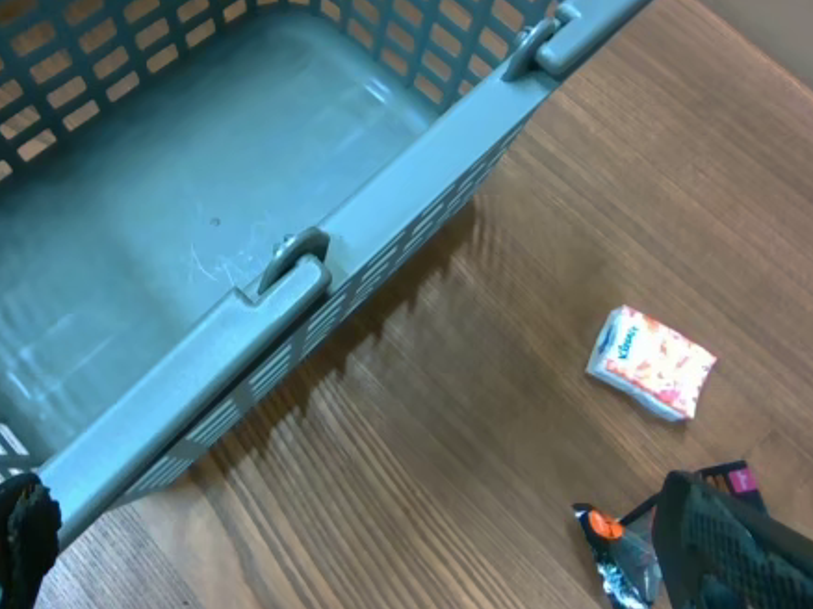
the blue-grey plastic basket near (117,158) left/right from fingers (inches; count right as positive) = -6.7
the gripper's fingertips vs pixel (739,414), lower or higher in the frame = lower
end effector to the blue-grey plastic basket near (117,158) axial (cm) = 35.7
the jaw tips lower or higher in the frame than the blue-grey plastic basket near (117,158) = lower
